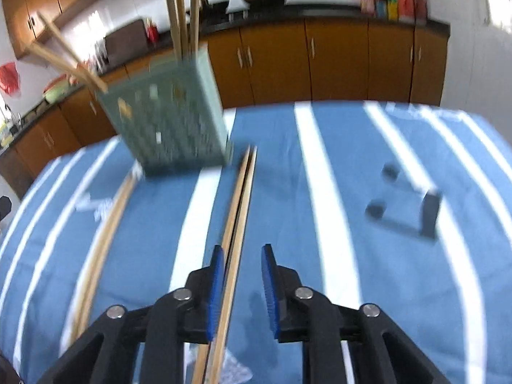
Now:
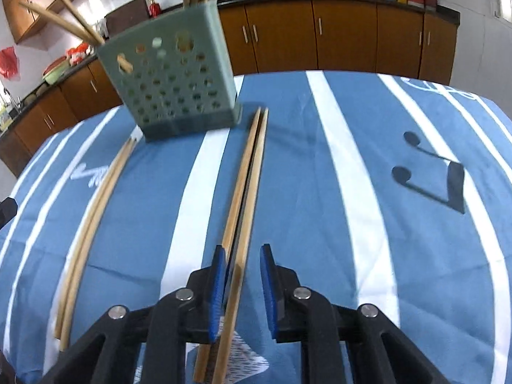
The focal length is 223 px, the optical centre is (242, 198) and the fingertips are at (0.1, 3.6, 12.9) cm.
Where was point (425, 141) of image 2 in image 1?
[403, 173]
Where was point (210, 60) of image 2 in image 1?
[201, 108]
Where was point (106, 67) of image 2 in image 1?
[108, 111]
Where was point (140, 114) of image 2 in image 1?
[140, 155]
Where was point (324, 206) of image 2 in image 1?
[302, 244]
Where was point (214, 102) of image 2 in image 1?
[207, 145]
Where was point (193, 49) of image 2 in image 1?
[186, 97]
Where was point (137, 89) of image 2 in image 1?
[137, 133]
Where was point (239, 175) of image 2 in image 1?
[229, 215]
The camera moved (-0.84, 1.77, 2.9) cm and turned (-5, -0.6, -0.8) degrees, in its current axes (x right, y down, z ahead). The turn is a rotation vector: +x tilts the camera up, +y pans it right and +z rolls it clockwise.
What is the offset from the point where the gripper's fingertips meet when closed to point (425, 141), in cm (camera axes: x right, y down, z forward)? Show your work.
Match in image 1: (403, 173)
Lens distortion: too large to triangulate
Depth ≈ 18.0 cm
Right of the camera ≈ 20.5 cm
Down from the camera ≈ -6.4 cm
Offset = (right, down, depth) − fingertips = (20.5, -6.4, 18.0) − (0.1, 3.6, 12.9) = (20.4, -10.0, 5.1) cm
If I closed now, would that point be between the fingertips? no
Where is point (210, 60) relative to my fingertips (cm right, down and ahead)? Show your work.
Match in image 1: (201, 108)
Lens distortion: too large to triangulate
Depth ≈ 18.2 cm
Right of the camera ≈ -3.1 cm
Down from the camera ≈ -13.1 cm
Offset = (right, down, depth) − fingertips = (-3.1, -13.1, 18.2) − (0.1, 3.6, 12.9) = (-3.2, -16.7, 5.3) cm
If I closed now, would that point be between the fingertips? no
